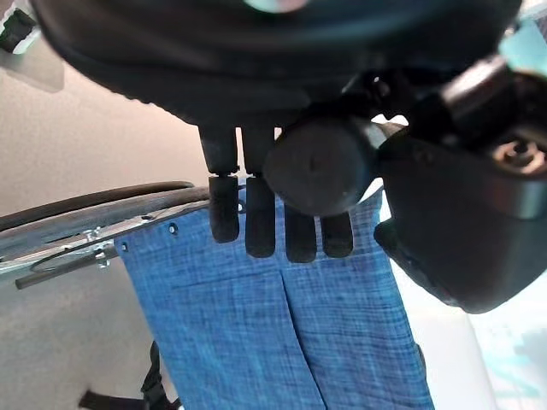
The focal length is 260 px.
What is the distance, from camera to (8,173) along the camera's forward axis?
0.591 meters

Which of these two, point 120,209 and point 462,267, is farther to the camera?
point 120,209

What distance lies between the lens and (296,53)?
0.147 feet

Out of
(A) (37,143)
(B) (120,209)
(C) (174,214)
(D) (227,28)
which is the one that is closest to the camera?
(D) (227,28)

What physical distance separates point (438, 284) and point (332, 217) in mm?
57

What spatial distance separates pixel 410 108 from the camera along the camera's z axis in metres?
0.064

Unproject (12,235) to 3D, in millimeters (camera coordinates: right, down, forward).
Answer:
(-121, 9, 113)

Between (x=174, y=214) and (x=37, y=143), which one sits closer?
(x=174, y=214)

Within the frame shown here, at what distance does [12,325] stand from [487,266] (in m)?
0.804

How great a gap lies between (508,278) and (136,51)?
3.55 inches

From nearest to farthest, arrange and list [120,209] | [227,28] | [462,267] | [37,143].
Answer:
[227,28], [462,267], [120,209], [37,143]

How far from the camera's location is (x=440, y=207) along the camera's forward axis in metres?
0.064

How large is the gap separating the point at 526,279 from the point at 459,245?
0.017m

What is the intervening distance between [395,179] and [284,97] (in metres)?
0.036

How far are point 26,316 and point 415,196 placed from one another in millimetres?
798

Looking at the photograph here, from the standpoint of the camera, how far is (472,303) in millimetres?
68

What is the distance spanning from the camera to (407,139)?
64 mm

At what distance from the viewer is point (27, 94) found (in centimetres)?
66.7

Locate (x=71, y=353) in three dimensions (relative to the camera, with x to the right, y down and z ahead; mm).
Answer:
(-498, 323, 597)

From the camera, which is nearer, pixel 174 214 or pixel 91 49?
pixel 91 49

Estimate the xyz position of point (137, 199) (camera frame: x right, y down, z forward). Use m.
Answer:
(-0.093, -0.009, 0.162)

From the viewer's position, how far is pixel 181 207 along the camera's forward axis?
237mm

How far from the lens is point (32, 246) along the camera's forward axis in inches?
4.90
